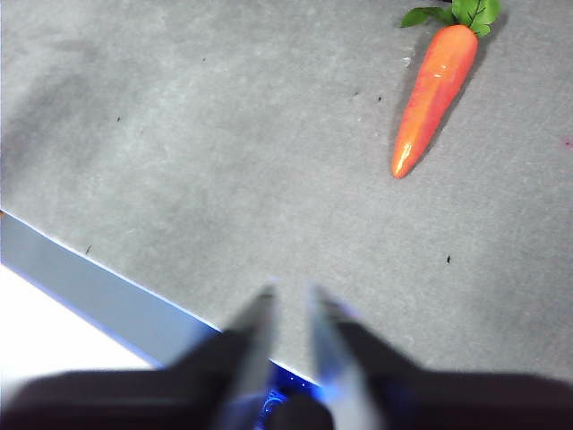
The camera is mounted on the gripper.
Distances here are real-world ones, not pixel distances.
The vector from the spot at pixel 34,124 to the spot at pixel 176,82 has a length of 7.9 inches.
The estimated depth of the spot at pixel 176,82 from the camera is 18.3 inches.
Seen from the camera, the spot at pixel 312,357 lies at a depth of 12.4 inches.
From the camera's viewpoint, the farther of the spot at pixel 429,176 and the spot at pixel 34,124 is the spot at pixel 34,124.
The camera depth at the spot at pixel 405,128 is 13.5 inches.
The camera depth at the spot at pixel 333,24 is 17.0 inches.
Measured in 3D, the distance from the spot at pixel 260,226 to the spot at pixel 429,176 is 6.1 inches.
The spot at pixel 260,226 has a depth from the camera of 14.7 inches.
